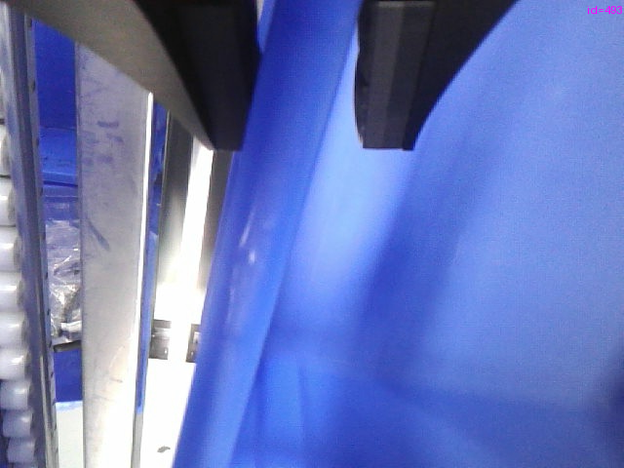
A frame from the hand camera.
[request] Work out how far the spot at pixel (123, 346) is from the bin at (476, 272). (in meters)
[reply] 0.232 meters
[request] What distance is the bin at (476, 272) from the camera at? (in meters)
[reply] 0.290 meters
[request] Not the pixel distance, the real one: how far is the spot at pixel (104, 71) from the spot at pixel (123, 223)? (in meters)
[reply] 0.083 meters
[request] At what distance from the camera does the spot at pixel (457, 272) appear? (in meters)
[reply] 0.290 meters
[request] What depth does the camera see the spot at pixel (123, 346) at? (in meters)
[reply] 0.323 meters
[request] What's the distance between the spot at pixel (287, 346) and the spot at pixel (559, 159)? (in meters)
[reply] 0.190 meters
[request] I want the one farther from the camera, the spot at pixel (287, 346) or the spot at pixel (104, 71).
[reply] the spot at pixel (287, 346)
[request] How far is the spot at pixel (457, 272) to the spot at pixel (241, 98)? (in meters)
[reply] 0.225 meters
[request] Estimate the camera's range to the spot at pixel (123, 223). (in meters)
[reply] 0.275 meters
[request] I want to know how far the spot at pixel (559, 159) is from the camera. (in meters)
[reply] 0.265 meters
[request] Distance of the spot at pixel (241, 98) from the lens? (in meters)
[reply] 0.093 meters
